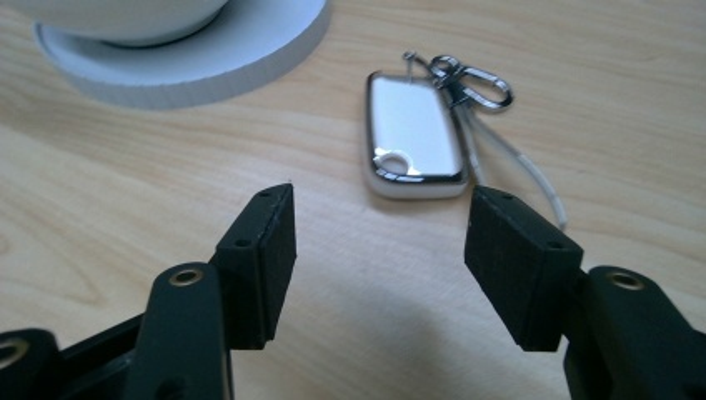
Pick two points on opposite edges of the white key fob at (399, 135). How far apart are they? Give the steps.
Actual size ≈ 3.9 cm
Edges: (367, 135), (457, 135)
Size in the image = 457 - 367 = 90 px
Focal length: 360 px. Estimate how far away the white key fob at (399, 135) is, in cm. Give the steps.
Distance from the camera = focal length * actual size / size in the image = 360 * 3.9 / 90 = 15.6 cm
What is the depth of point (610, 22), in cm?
22.1
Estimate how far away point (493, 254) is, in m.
0.09
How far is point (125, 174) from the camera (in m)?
0.16
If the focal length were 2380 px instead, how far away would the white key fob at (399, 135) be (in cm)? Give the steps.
Distance from the camera = focal length * actual size / size in the image = 2380 * 3.9 / 90 = 103.1 cm
